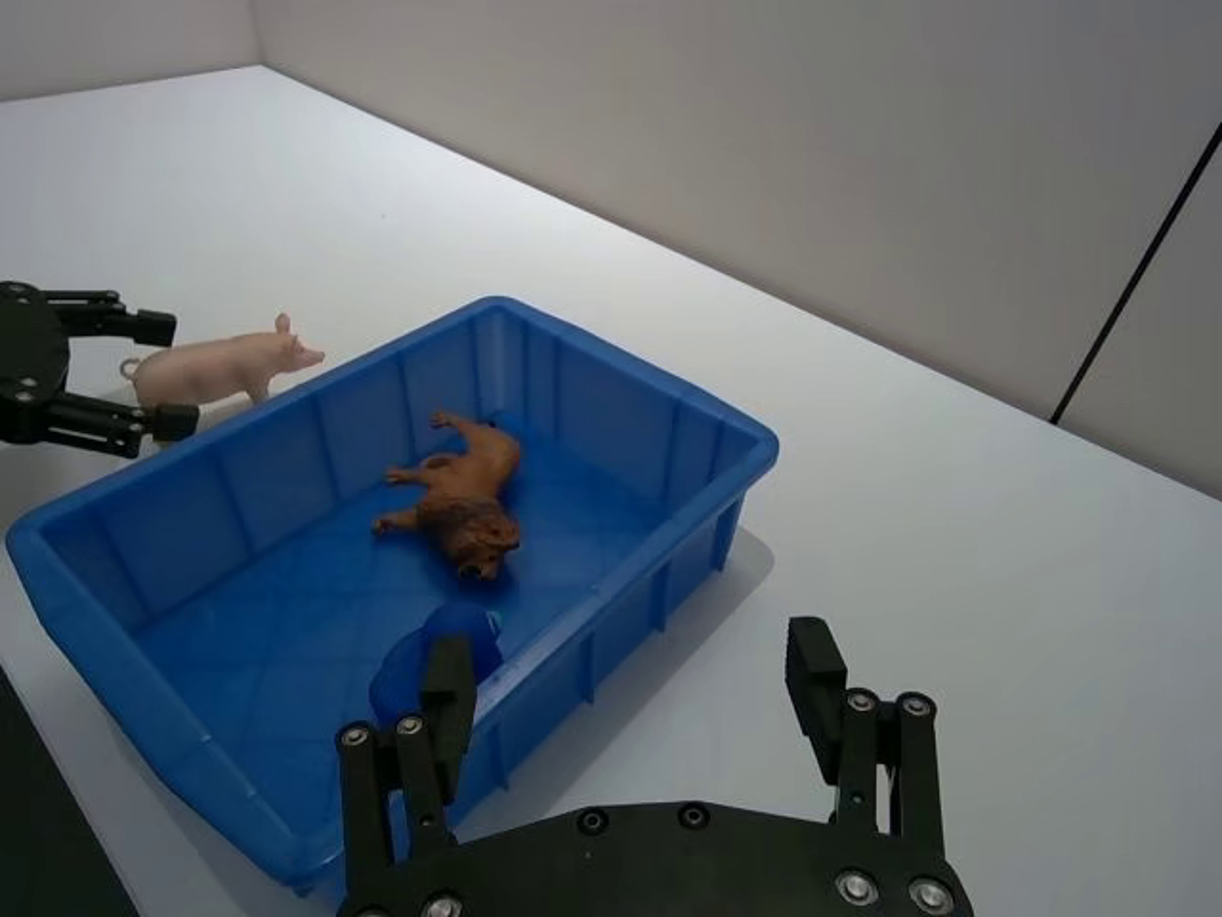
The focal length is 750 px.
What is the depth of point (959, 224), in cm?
46.2
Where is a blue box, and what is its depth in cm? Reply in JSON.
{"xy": [736, 461], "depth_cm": 33.9}
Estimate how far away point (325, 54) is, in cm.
81.7
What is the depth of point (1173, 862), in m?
0.269
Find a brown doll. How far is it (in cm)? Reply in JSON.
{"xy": [463, 505], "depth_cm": 33.2}
